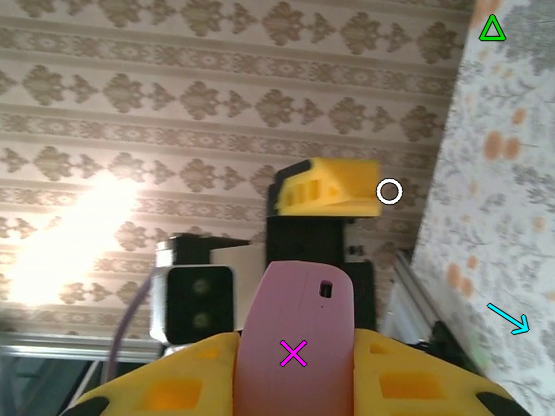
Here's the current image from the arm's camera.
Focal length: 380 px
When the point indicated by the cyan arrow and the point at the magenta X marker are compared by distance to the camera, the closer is the point at the magenta X marker.
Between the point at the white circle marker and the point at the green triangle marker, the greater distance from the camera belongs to the point at the white circle marker.
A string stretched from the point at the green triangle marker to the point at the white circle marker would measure 13.1 inches.
